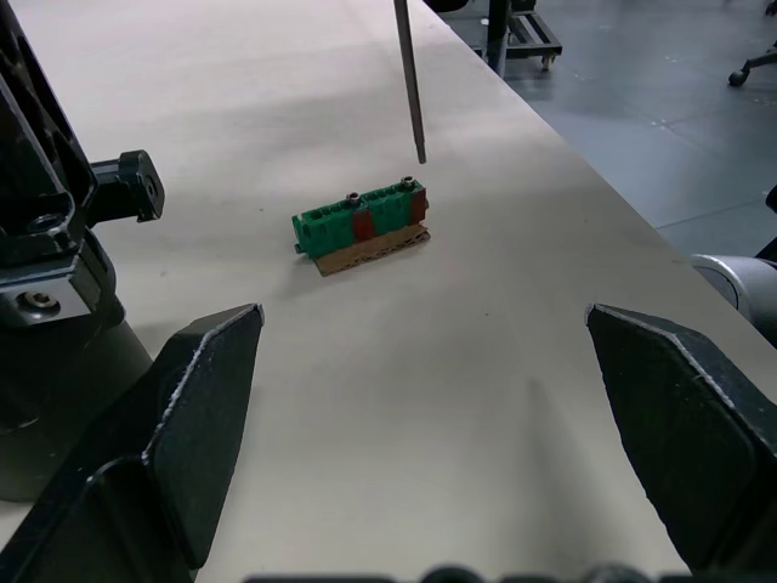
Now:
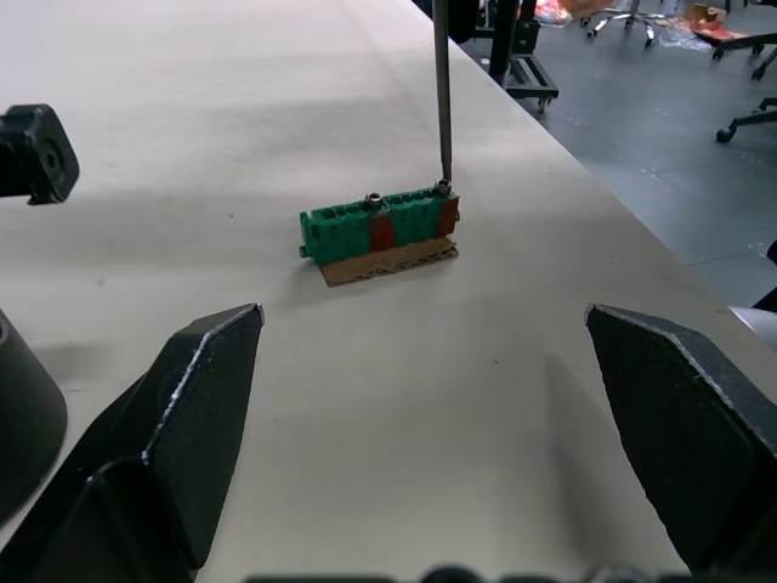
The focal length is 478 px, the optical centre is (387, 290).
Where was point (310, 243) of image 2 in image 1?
[303, 241]
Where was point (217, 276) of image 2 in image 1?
[224, 273]
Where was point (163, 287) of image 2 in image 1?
[177, 287]
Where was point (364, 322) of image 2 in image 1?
[355, 307]
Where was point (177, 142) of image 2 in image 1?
[179, 147]
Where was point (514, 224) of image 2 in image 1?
[493, 204]
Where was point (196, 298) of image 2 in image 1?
[206, 295]
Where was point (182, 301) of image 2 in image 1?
[195, 299]
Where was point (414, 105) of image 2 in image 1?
[400, 90]
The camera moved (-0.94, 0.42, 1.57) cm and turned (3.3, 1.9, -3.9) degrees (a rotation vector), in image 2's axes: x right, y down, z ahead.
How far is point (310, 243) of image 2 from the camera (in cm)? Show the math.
In image 1: (303, 241)
Lens distortion: small
Corrected for the turn = (303, 241) rotated by (-3.3, -1.9, 3.9) degrees = (290, 262)
Disparity in x = 290 - 310 = -20 px
Pixels from centre = 290 - 387 = -97 px
Depth = (focal length · move right - pixels from centre · move ahead) / disparity = (478 · (-0.94) - (-97) · 1.57) / (-20) = (-449.32 - (-152.29)) / (-20) = -297.03 / (-20) = 14.9 cm
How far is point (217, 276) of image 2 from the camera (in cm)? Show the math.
In image 1: (224, 273)
Lens distortion: small
Corrected for the turn = (224, 273) rotated by (-3.3, -1.9, 3.9) degrees = (207, 289)
Disparity in y = 289 - 276 = 13 px
Pixels from centre = 289 - 290 = -1 px
Depth = (focal length · move down - pixels from centre · move ahead) / disparity = (478 · 0.42 - (-1) · 1.57) / 13 = (200.76 - (-1.57)) / 13 = 202.33 / 13 = 15.6 cm
